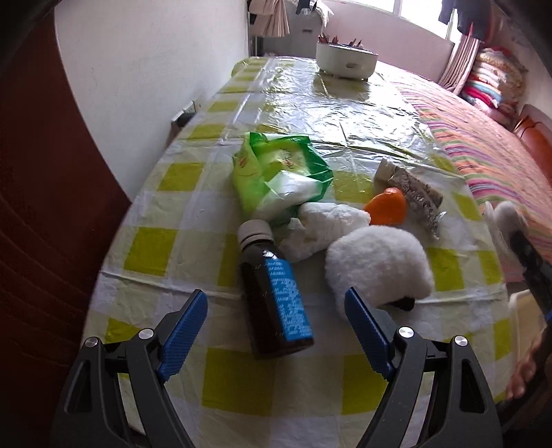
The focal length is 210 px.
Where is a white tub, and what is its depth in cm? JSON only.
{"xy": [345, 58], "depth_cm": 45.9}
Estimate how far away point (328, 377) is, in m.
0.137
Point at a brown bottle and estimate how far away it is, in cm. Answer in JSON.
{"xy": [272, 292], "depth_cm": 13.3}
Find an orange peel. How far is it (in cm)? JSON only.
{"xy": [385, 207], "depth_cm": 19.7}
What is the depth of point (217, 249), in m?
0.198
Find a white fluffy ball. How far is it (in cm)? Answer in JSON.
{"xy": [380, 264], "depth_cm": 14.4}
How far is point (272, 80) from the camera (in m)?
0.476
